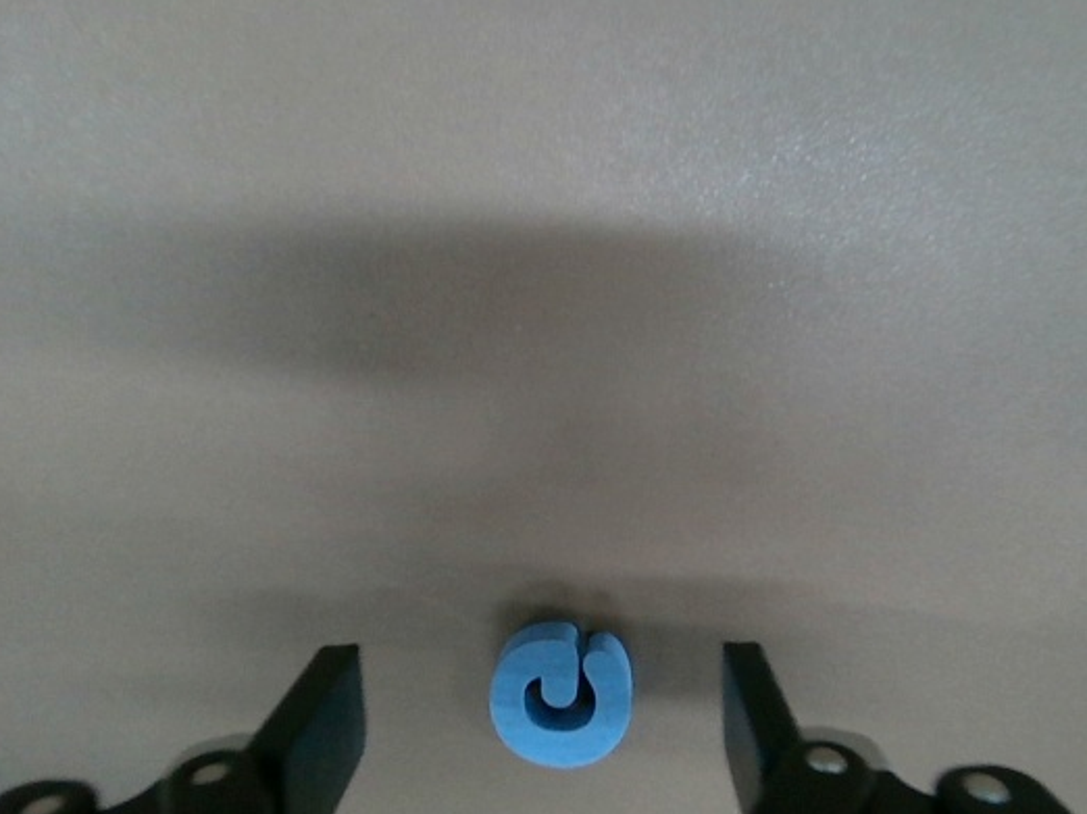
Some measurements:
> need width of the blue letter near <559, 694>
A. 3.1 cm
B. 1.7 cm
A.
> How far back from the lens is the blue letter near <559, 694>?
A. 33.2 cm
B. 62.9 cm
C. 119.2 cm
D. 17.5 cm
D.
